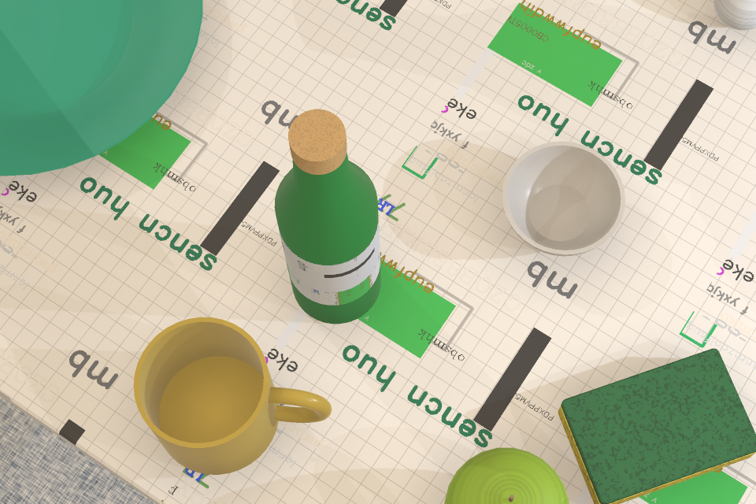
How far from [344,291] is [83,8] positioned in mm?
312

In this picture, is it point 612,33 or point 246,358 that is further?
point 612,33

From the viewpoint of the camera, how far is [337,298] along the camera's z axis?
885 millimetres

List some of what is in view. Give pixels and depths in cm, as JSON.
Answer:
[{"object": "bottle", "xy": [328, 223], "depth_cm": 78.7}, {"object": "mug", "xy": [215, 396], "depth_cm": 91.5}]

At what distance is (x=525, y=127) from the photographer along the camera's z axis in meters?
0.983

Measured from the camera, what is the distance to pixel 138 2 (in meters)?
1.015

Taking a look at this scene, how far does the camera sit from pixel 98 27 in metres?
1.011

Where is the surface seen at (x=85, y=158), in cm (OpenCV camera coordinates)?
(-19.9, -6.3, 95.5)

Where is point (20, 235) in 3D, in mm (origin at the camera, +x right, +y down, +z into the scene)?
(-245, -12, 961)

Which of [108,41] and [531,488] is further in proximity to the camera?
[108,41]

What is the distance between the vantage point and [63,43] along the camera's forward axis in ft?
3.304

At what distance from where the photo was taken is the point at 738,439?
0.877 meters

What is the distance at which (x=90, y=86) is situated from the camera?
0.995 metres

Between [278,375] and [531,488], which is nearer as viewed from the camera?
[531,488]

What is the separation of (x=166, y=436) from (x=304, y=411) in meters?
0.097

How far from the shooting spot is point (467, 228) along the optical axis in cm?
95.7

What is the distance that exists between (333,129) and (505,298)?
0.254 m

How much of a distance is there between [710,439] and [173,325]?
34.1 centimetres
